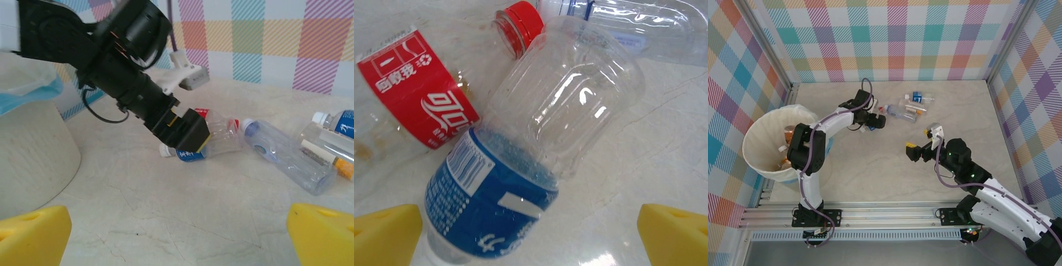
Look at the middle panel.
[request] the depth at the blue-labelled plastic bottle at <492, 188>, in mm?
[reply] 94 millimeters.
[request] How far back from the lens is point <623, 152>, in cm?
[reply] 17.1 centimeters.
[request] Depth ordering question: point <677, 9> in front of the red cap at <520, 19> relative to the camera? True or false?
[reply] False.
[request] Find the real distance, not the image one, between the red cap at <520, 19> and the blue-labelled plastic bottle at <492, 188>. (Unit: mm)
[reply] 93 millimeters.
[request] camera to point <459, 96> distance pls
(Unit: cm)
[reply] 10.2 centimeters.
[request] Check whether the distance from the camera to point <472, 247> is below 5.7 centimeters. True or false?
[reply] False.
